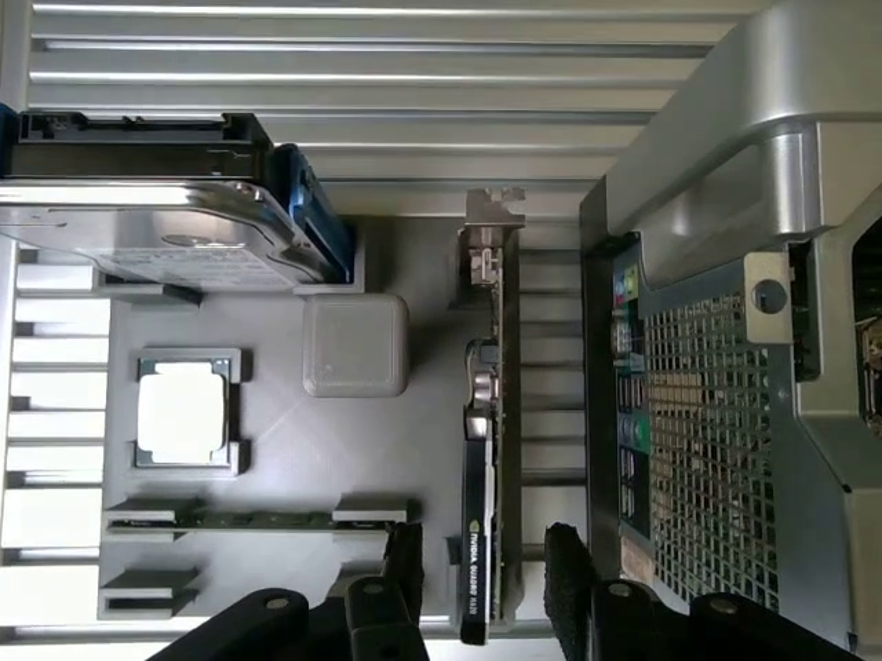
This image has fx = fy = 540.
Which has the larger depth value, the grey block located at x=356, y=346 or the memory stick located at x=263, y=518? memory stick
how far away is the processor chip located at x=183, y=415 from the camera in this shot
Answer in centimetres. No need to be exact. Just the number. 27
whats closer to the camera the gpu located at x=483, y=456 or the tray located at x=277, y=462 gpu
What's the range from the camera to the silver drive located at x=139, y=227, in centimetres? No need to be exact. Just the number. 17
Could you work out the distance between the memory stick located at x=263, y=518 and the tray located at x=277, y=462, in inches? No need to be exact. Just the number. 1
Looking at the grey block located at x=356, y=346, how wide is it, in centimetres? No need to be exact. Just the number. 3
